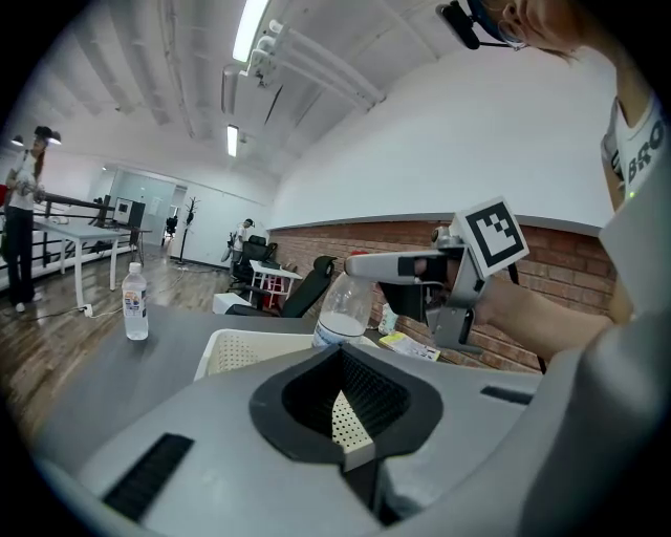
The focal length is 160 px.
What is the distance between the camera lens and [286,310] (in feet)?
4.177

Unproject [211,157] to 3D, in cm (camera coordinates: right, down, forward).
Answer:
(-348.3, -301.7, 317.1)

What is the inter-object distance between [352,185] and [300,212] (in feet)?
3.721

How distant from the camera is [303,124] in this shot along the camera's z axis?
213.2 cm

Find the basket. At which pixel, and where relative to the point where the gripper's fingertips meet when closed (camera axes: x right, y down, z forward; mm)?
(225, 351), offset (-232, 118, 148)

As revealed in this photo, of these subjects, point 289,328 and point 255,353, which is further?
point 289,328

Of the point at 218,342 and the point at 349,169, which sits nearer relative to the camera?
the point at 218,342

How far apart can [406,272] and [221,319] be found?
64.1 cm

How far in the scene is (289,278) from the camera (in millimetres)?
2048

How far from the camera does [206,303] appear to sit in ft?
6.247

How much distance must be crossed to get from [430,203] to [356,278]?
2.547ft

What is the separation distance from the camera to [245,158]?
3.626 meters

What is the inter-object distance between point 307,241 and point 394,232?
52.92 inches

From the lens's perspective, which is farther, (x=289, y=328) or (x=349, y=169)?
(x=349, y=169)

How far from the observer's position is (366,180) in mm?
1148

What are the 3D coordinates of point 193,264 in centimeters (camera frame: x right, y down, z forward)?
(-389.9, -5.4, 343.4)

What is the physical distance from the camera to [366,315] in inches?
7.13

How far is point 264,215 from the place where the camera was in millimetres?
4365
